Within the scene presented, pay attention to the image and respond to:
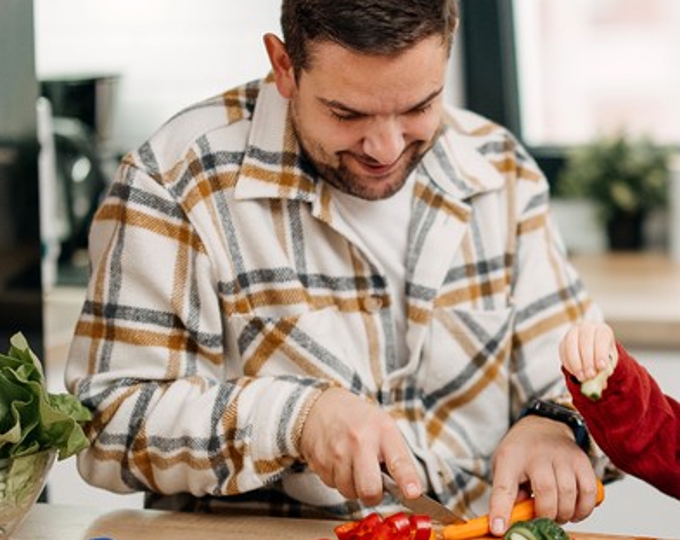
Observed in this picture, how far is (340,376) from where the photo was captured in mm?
2353

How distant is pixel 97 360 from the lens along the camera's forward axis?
7.60 feet

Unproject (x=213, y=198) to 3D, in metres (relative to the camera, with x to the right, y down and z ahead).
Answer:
(-0.16, -0.09, 2.35)

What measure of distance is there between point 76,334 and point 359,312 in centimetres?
37

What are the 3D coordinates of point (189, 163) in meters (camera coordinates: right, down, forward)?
(-0.20, -0.14, 2.37)

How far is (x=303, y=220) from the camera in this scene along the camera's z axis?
93.6 inches

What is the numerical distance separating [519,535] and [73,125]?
2.42 meters

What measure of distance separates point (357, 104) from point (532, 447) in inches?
18.5

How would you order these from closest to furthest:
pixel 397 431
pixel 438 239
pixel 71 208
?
pixel 397 431
pixel 438 239
pixel 71 208

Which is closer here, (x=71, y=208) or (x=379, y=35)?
(x=379, y=35)

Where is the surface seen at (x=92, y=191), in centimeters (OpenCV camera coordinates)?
(-56, -18, 413)

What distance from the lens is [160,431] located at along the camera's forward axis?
223 cm

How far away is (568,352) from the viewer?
202 cm

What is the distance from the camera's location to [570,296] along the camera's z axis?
2.51 meters

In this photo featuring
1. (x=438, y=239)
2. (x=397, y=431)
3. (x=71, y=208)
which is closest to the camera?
(x=397, y=431)

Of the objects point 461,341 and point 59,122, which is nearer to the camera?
point 461,341

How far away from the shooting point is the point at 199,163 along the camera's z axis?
7.76 ft

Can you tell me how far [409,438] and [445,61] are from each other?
0.51m

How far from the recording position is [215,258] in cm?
233

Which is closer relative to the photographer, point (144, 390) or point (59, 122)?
point (144, 390)

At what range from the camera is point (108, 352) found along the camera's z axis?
90.9 inches

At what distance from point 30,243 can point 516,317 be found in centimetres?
79

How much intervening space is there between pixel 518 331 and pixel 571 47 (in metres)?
2.09
